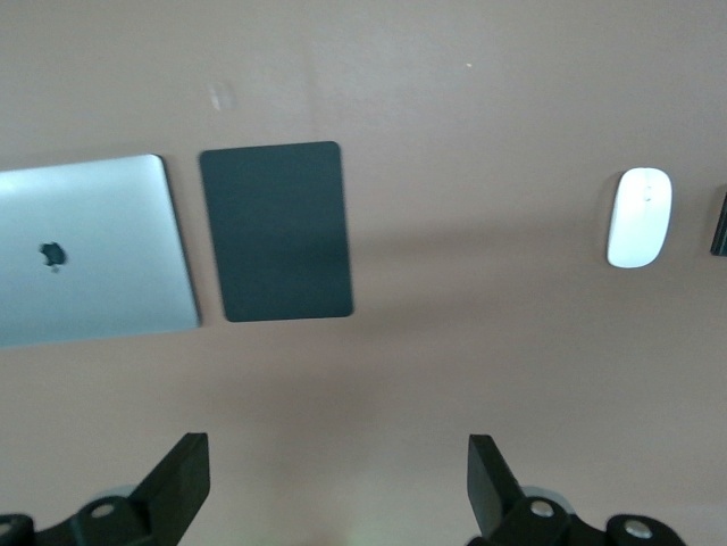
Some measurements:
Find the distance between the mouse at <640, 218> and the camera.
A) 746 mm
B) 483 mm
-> B
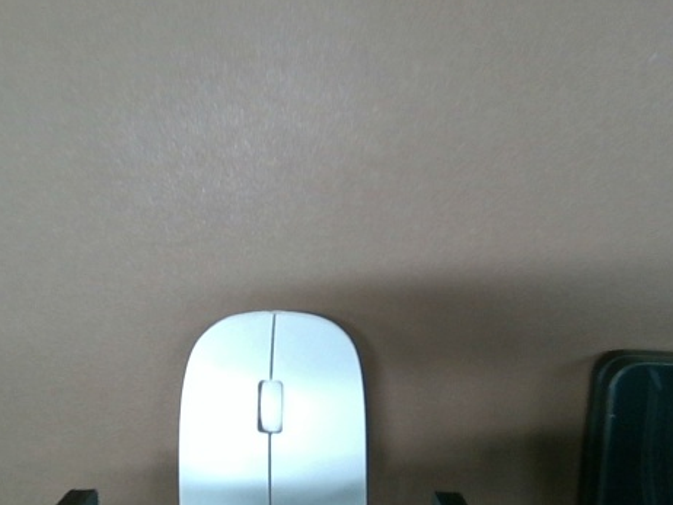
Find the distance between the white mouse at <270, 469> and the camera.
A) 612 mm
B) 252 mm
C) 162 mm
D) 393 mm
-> C
